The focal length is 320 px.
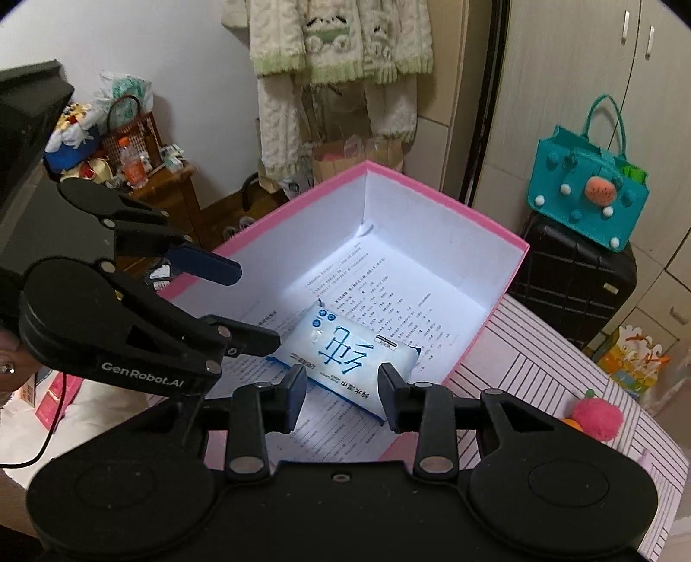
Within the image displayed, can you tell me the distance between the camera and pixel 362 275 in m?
0.38

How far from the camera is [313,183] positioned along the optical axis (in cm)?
109.0

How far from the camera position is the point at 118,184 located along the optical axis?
80.7 centimetres

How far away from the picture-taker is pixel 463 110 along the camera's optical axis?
0.93 metres

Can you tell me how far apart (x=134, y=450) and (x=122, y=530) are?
0.96 inches

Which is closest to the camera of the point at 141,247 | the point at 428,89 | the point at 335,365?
the point at 141,247

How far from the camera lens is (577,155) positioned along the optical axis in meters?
0.52

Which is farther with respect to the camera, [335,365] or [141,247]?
[335,365]

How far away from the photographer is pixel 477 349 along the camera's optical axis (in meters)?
0.32

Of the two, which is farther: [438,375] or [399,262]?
[399,262]

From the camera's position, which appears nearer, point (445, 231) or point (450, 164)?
point (445, 231)

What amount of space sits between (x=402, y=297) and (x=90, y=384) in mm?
658

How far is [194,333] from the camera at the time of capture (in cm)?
12.7

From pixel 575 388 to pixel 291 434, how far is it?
311 mm

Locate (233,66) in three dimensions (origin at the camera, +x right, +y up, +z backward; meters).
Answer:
(-0.447, 0.980, -1.037)

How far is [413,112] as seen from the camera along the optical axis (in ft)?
3.27

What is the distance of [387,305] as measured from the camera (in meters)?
0.35

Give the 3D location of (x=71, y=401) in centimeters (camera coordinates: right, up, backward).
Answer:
(-58.0, -22.0, -49.0)

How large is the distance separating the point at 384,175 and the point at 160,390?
12.38 inches

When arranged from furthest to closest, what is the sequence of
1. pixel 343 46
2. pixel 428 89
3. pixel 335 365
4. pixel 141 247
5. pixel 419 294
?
pixel 428 89 → pixel 343 46 → pixel 419 294 → pixel 335 365 → pixel 141 247

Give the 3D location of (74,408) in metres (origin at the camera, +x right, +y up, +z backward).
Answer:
(-0.561, -0.229, -0.480)

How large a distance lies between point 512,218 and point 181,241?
1027 mm

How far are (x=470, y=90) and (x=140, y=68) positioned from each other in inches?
47.47
